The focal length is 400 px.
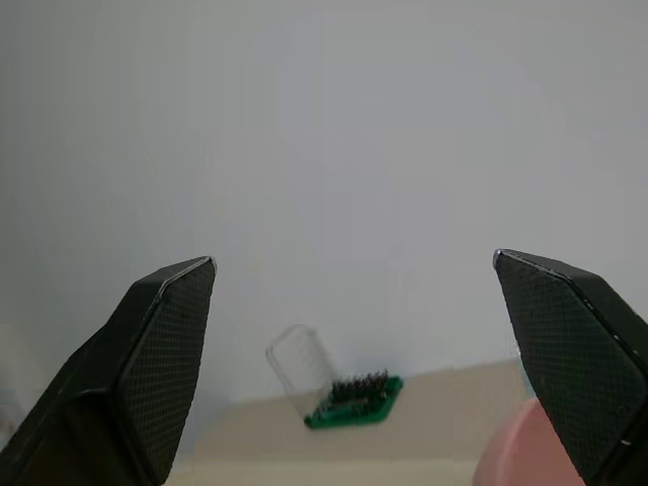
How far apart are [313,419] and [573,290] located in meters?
0.663

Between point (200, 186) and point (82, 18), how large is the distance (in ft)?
1.538

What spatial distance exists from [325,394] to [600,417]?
27.61 inches

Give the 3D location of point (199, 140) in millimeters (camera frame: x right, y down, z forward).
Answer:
(-237, -207, 798)

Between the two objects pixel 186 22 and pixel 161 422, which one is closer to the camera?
pixel 161 422

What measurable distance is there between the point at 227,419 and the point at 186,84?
706mm

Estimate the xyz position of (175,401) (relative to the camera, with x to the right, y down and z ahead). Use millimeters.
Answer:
(-27, 29, 74)

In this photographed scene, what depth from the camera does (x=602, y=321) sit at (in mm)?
65

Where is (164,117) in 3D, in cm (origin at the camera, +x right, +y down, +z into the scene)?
(-32.0, -26.1, 82.5)

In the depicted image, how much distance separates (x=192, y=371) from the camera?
0.275ft

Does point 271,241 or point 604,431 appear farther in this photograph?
point 271,241

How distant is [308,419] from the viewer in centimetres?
67.3

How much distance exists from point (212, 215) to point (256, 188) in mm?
134

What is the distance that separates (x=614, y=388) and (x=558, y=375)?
0.015 m

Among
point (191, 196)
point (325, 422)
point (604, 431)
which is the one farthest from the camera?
point (191, 196)

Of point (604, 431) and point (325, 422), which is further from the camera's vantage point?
point (325, 422)

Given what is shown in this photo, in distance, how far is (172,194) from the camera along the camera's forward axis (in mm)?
878

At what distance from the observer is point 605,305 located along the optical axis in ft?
0.220

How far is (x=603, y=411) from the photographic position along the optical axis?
64 millimetres

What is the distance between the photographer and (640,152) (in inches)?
16.98

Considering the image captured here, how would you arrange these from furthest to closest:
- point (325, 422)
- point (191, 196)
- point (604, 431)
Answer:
point (191, 196), point (325, 422), point (604, 431)

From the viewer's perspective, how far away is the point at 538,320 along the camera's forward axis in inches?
3.28

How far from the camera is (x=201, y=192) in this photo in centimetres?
83.2
